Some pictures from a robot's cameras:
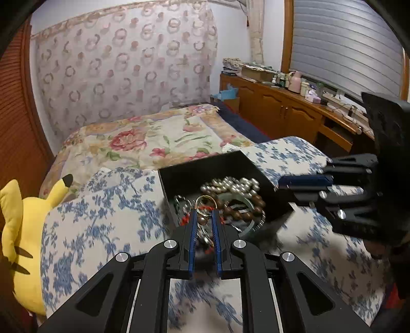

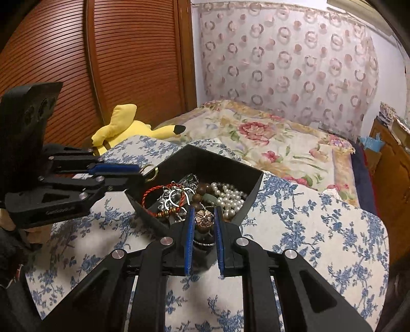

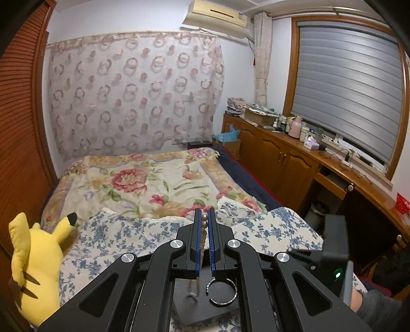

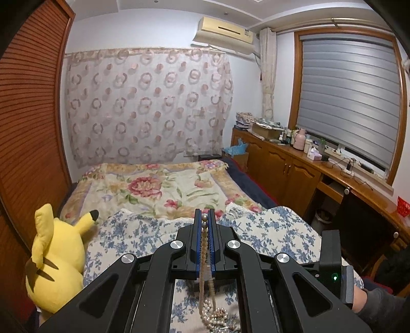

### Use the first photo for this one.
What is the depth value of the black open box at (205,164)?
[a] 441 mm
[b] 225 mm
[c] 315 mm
b

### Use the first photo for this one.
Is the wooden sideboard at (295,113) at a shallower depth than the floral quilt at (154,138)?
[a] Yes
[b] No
b

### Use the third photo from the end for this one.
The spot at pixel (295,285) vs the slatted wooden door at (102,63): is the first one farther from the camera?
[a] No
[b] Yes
a

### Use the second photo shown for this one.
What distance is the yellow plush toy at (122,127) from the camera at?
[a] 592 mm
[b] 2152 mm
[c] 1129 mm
a

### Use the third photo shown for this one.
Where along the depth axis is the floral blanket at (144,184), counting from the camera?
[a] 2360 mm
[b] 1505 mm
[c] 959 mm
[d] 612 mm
c

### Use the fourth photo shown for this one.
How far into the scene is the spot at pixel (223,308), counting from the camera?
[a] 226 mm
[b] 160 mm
a

